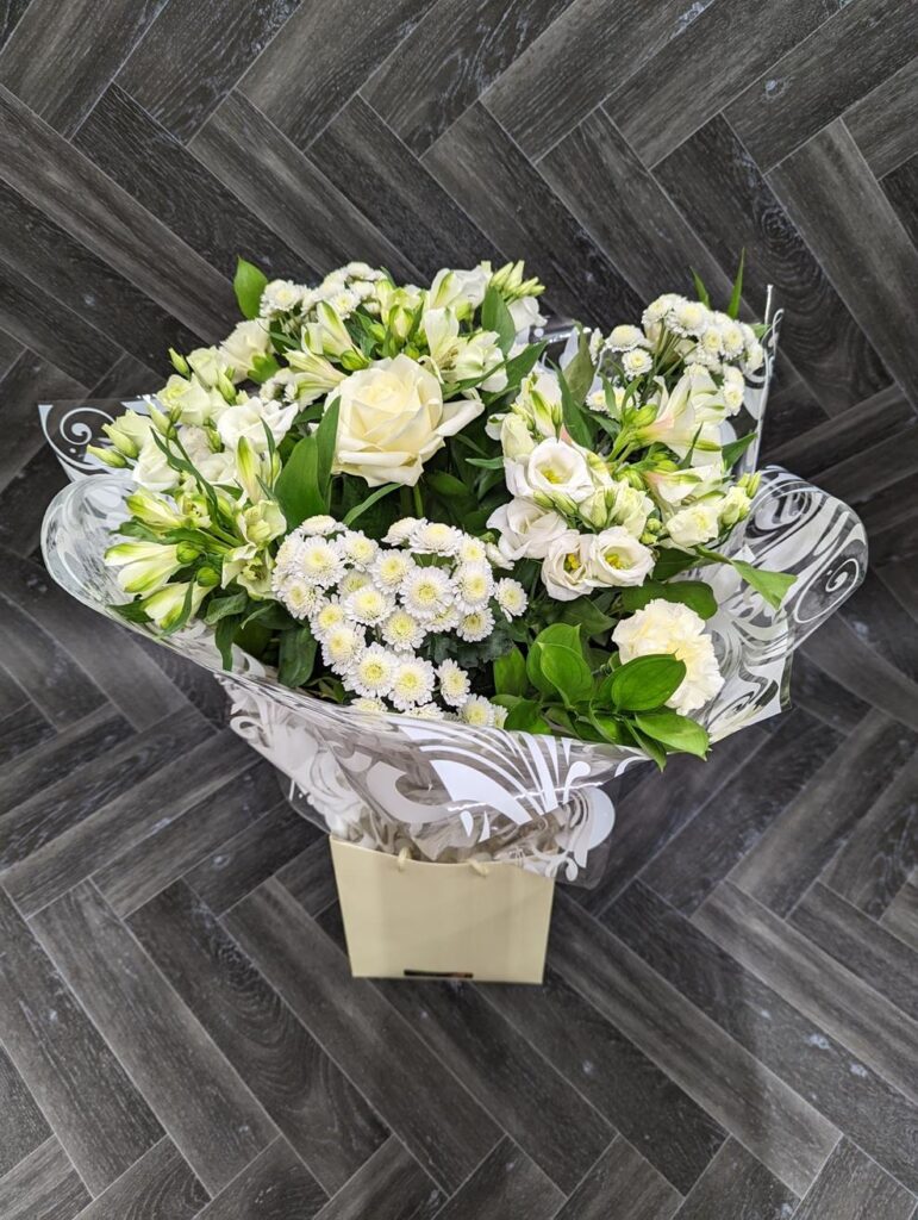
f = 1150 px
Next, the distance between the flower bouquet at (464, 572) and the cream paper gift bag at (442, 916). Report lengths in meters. 0.411m.
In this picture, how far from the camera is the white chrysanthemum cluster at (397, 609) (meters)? 0.601m.
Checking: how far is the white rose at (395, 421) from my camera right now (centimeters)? 59.3cm.
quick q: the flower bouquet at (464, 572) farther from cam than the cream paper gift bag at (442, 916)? No.
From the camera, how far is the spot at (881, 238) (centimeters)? 105.4cm.
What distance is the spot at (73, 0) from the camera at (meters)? 0.964m.
